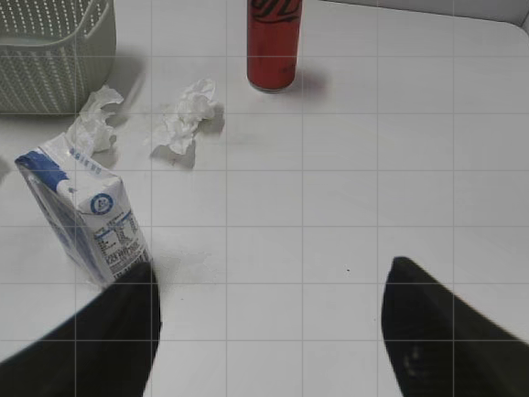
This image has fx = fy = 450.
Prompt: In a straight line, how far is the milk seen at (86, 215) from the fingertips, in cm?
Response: 16.4

